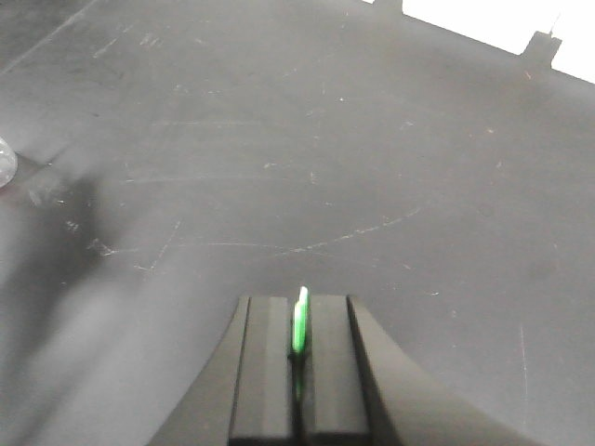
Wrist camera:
Q: Which is farther away in this picture, the surface at (438, 211) or the surface at (200, 58)?
A: The farther one is the surface at (200, 58).
Q: depth of the surface at (438, 347)
A: 31.9 centimetres, roughly.
Q: Distance from the surface at (200, 58) to the surface at (438, 347)?
A: I get 35.3 centimetres.
Q: Depth reading at the surface at (476, 256)?
A: It's roughly 35.1 centimetres from the lens.
Q: What's the range from the camera to the surface at (241, 198)?
A: Somewhere near 38.6 centimetres.
Q: Depth to the surface at (444, 33), please.
A: The depth is 47.7 centimetres.
Q: In this image, is the surface at (224, 320) over 50 centimetres away from the camera? Reply YES or NO.
A: NO
Q: For the log: distance between the surface at (241, 198) and the surface at (444, 33)?
A: I'd say 27.9 centimetres.
